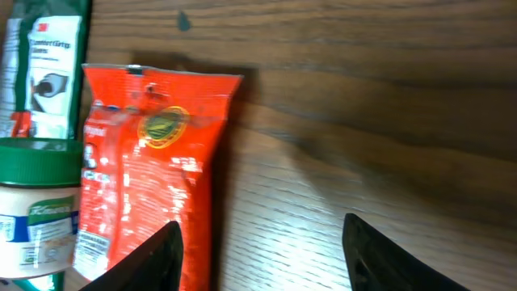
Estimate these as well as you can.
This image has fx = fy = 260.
For the green pack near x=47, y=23 to get to the red snack bag near x=157, y=118, it must be dragged across the image to the right.
For the red snack bag near x=157, y=118 versus the green pack in the camera frame, the vertical direction is down.
Against the green pack, in depth from the camera, the red snack bag near x=157, y=118 is closer.
